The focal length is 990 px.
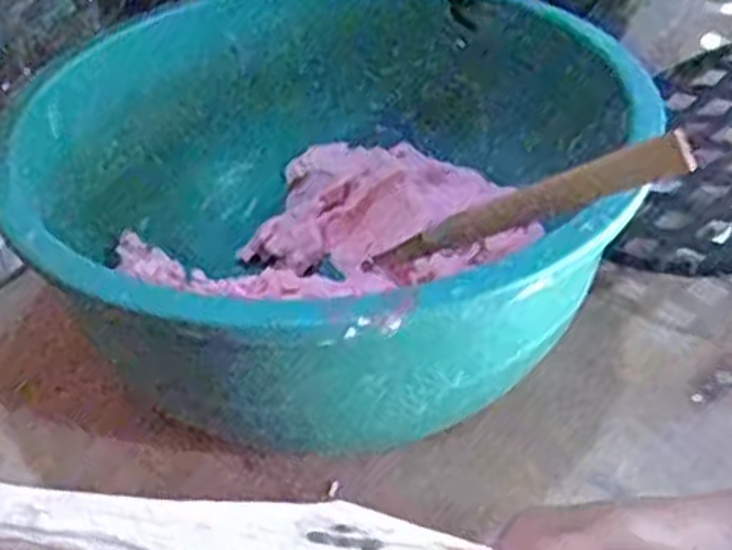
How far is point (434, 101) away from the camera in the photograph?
0.893 meters

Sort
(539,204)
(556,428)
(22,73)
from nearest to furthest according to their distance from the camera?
1. (539,204)
2. (556,428)
3. (22,73)

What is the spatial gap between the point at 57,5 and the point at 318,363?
2.282 feet

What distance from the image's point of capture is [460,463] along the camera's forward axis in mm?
697

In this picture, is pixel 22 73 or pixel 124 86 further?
pixel 22 73

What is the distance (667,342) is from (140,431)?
0.410 meters

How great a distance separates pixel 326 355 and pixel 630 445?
276 millimetres

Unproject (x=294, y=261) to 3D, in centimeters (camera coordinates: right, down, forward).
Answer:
(-6.1, -1.0, 83.9)

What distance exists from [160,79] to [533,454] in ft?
1.445

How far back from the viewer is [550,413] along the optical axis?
73.4 cm

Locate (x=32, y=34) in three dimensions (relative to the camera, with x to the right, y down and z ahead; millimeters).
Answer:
(-354, -253, 1060)

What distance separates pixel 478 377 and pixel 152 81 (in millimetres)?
407

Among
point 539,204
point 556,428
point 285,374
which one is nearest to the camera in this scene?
point 285,374

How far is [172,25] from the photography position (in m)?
0.842

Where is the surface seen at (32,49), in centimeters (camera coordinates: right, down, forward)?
(-35.7, -23.9, 106.6)

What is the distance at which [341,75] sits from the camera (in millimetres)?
901

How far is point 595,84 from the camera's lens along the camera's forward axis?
0.799 meters

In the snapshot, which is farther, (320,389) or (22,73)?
(22,73)

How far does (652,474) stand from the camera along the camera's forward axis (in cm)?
68.7

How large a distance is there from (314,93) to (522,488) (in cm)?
41.1

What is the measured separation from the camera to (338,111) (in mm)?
917

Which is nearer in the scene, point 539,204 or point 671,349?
point 539,204

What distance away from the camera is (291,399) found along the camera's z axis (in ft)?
1.936
